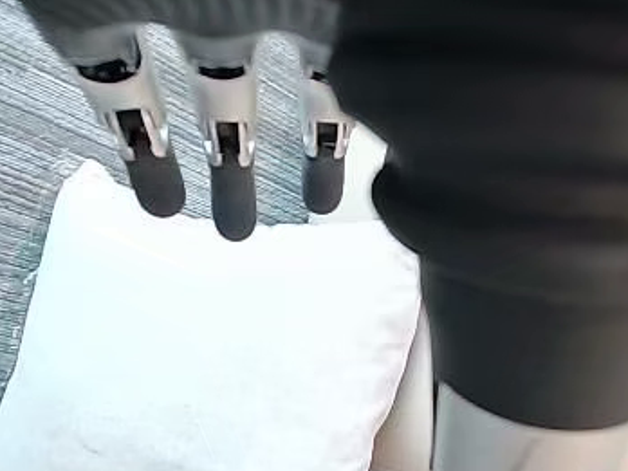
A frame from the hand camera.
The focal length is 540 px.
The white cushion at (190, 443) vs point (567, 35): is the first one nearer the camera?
No
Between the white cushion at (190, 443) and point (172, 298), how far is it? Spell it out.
Eleven centimetres
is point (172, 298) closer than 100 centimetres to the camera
Yes
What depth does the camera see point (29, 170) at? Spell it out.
Fifty-seven centimetres
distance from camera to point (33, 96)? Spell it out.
Fifty-eight centimetres
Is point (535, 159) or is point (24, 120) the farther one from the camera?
Point (24, 120)
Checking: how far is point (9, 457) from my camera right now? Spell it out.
Forty-four centimetres
